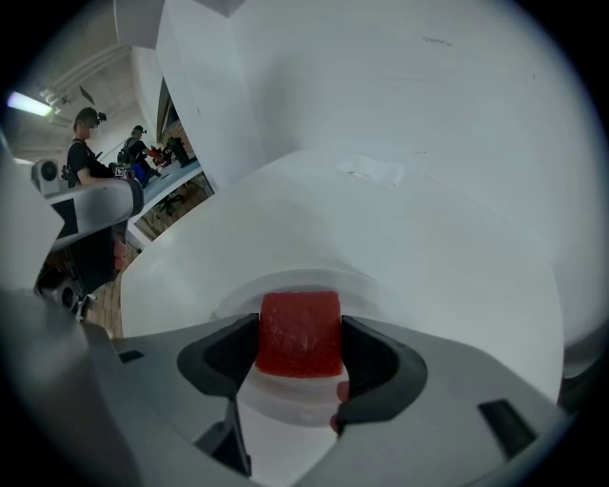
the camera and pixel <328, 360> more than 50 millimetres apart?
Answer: Yes
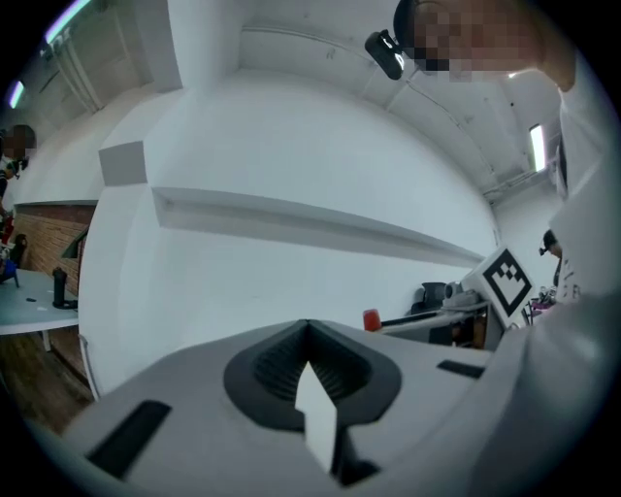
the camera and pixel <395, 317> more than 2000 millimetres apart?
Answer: No
